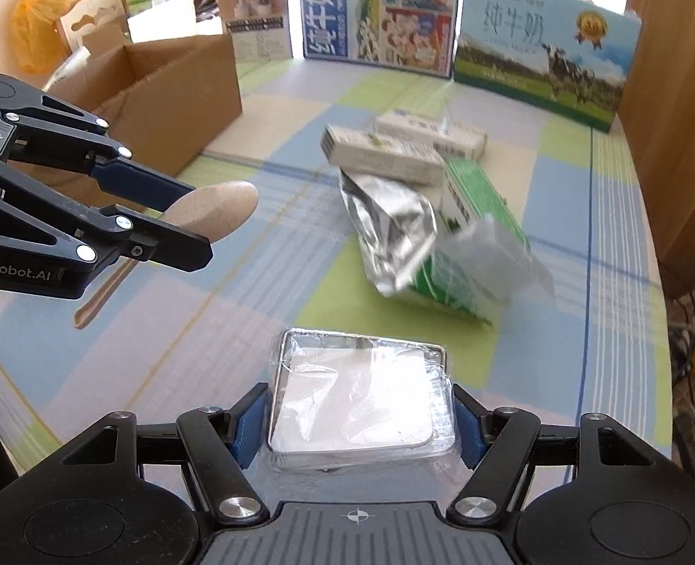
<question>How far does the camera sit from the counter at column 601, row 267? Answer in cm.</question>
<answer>Roughly 33.2cm.</answer>
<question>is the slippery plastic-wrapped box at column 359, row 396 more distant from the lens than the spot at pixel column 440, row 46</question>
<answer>No.</answer>
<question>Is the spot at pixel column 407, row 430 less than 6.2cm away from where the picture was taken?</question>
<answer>No.</answer>
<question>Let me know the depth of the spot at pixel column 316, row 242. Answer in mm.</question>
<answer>I'd say 358mm.</answer>
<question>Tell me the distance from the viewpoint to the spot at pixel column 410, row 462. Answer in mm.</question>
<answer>About 104mm from the camera.</answer>
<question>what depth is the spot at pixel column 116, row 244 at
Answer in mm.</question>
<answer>It's 129mm away.</answer>
